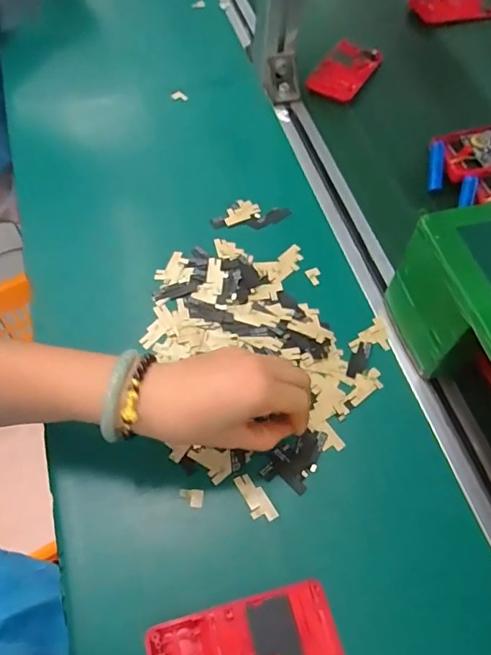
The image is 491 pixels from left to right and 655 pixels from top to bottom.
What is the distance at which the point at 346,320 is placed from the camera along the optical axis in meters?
0.450

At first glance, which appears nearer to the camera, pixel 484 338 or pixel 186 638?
pixel 186 638

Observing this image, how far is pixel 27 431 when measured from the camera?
3.562 ft

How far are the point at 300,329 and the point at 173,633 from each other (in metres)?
0.259

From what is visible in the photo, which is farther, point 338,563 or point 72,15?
point 72,15

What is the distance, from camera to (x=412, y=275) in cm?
41.5

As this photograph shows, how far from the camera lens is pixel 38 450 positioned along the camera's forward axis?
3.595ft

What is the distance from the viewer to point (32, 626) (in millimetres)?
302

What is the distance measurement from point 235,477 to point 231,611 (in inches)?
3.68

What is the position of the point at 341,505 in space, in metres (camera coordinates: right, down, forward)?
(0.092, 0.170, 0.457)

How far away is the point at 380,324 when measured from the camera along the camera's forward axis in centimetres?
45.0

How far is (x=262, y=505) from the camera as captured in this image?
0.361 m

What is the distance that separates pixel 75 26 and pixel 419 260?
592 millimetres

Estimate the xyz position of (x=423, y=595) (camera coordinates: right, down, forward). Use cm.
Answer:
(15.9, 24.0, 41.9)

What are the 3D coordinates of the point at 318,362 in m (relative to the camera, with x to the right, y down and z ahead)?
(0.063, 0.031, 0.426)

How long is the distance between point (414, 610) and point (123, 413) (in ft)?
1.056

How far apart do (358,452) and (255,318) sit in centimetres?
15.9

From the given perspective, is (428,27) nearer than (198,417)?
No

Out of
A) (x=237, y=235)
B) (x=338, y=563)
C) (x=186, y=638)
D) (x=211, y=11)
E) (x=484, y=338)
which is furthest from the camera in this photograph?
(x=211, y=11)

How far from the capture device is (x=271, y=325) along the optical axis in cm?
44.1

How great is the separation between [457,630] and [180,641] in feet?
0.821

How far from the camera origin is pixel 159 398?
0.307 m

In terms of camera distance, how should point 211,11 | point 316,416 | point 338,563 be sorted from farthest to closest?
point 211,11, point 338,563, point 316,416
